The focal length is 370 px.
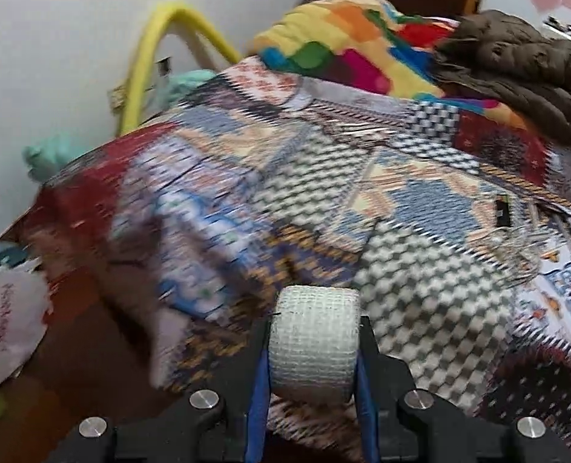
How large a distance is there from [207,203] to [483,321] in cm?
33.7

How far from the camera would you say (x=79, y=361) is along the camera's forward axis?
759 millimetres

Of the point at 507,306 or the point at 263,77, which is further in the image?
the point at 263,77

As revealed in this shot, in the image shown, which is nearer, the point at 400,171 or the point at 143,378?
the point at 400,171

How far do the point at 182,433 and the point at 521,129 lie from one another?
2.480ft

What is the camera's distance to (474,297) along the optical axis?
37.5 centimetres

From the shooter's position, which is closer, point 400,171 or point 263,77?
point 400,171

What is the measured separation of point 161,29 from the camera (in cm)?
112.4

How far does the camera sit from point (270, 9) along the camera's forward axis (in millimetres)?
1793

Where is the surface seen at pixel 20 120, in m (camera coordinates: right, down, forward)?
(-0.779, -0.322, 0.845)

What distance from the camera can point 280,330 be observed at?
0.348 feet

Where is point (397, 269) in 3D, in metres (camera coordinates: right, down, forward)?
(0.125, 0.042, 0.402)

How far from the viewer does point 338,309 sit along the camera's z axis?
10.7cm

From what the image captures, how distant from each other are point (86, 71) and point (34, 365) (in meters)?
0.882

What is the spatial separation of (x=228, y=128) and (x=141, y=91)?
0.791 meters

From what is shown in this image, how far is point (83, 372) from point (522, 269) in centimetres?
90.1

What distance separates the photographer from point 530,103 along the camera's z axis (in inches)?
22.60

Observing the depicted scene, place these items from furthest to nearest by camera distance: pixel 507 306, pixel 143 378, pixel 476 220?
1. pixel 143 378
2. pixel 476 220
3. pixel 507 306

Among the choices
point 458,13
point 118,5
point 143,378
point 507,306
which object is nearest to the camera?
point 507,306

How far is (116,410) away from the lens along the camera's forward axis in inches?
27.18

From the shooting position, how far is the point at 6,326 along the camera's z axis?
67.5cm

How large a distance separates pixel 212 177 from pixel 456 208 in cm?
33.2

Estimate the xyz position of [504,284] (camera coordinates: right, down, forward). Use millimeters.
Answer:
(262, 65, 389)
